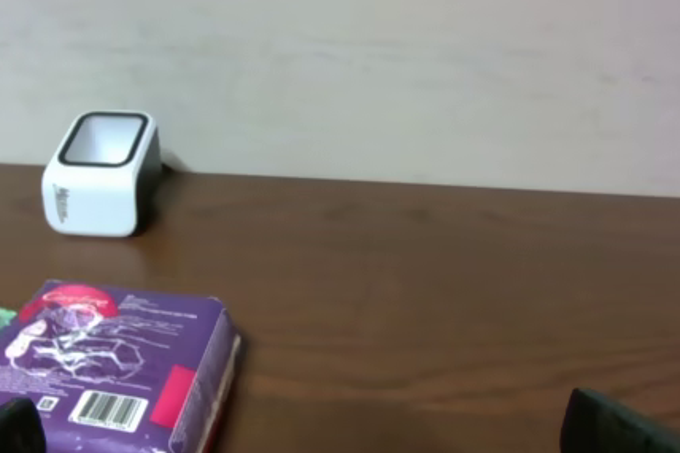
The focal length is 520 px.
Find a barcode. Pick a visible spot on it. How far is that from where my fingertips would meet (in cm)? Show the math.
Where the fingertips would meet: at (293, 443), depth: about 9.5 cm
Barcode: at (112, 410), depth: about 23.4 cm
Forward = object depth - fingertip depth = 23.4 - 9.5 = 13.9 cm
Right of the fingertips: about -8.3 cm
Down from the fingertips: about 3.7 cm
Straight-line distance = sqrt(forward^2 + right^2 + down^2) = sqrt(13.9^2 + (-8.3)^2 + 3.7^2) = 16.6 cm
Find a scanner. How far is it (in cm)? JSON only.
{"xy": [100, 172], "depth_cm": 45.3}
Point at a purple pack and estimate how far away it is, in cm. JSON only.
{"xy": [94, 385], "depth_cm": 24.6}
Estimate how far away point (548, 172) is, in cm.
56.2
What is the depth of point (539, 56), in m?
0.503
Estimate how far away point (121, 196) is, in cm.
45.2
